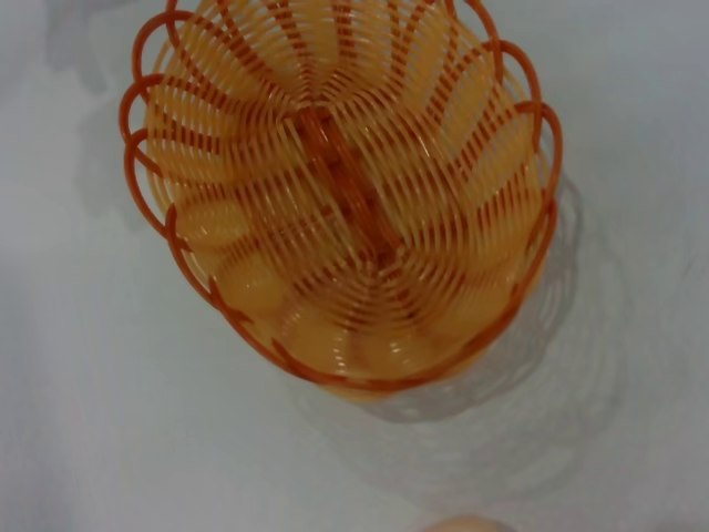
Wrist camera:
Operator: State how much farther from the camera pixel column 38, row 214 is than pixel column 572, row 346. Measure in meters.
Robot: 0.048 metres.
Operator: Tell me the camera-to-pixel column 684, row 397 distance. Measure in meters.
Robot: 0.238 metres.
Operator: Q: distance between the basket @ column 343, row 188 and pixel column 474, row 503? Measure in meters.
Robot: 0.123 metres.
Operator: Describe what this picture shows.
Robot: An empty oval woven basket in yellow and orange-brown sits on a plain pale surface, with a blurry pinkish-beige rounded shape at the bottom edge.
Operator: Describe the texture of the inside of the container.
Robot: It has a woven texture of thin interlaced strands.
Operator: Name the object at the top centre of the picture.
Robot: A woven basket
